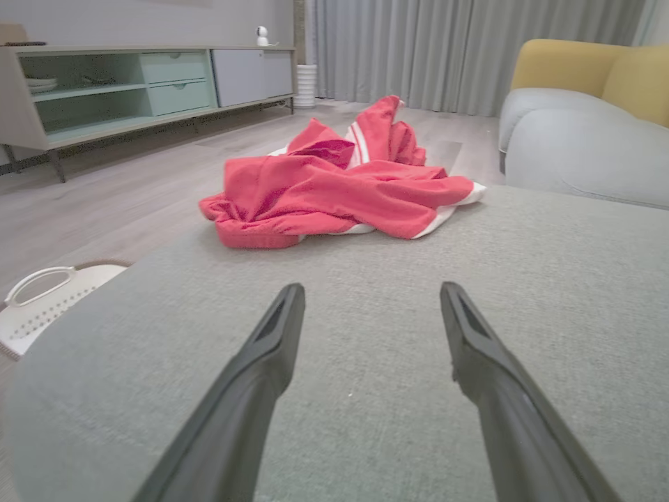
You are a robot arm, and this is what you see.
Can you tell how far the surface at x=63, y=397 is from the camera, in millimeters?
210mm.
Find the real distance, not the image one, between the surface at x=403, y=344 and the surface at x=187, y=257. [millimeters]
211mm.
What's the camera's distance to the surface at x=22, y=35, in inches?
59.4in.
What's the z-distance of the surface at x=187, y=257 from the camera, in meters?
0.317m.
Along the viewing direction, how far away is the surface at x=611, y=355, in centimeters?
18.8cm.
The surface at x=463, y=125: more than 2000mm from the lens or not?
Yes.
